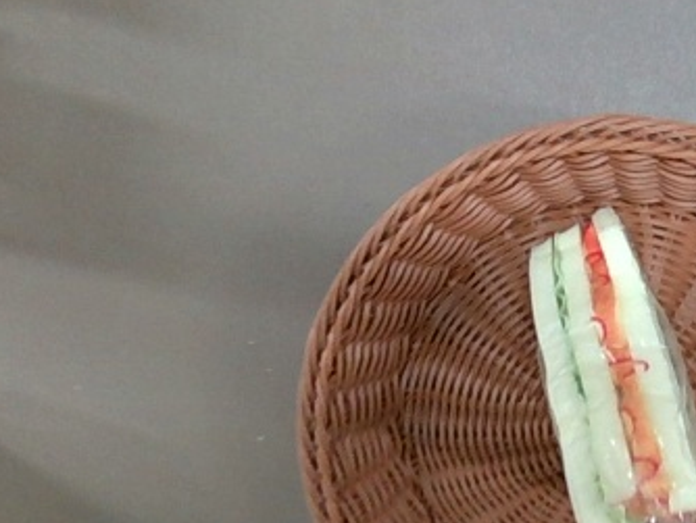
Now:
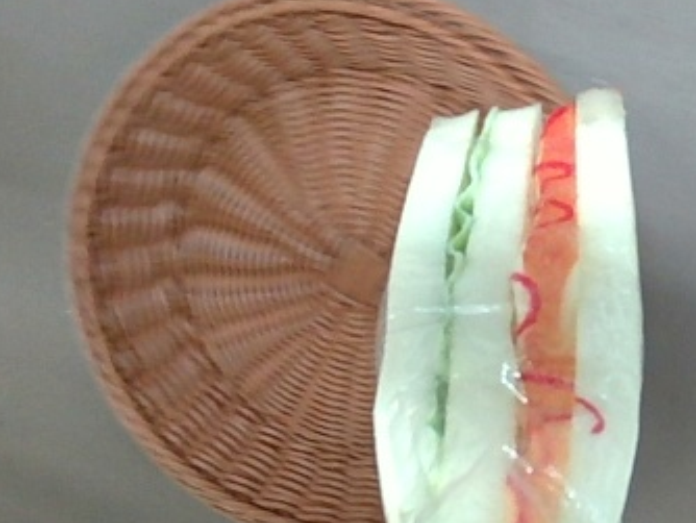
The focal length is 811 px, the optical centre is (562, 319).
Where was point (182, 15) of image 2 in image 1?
[430, 128]
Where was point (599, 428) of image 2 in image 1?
moved
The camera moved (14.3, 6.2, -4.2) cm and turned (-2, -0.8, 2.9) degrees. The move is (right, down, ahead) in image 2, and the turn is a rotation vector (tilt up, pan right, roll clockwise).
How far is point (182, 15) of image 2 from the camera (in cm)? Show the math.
In image 1: (430, 128)
Lens distortion: small
Corrected for the turn = (430, 128) rotated by (2, 0.8, -2.9) degrees = (430, 105)
Shift in x = 430 - 182 = 248 px
Pixels from centre = 430 - 562 = -132 px
Depth = (focal length * move right - pixels from centre * move ahead) / shift = (811 * 14.3 - (-132) * (-4.2)) / 248 = (11597.3 - 554.4) / 248 = 11042.9 / 248 = 44.5 cm
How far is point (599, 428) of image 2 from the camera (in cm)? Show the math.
In image 1: it moved, so can't triangulate
Estimated depth: about 13.8 cm
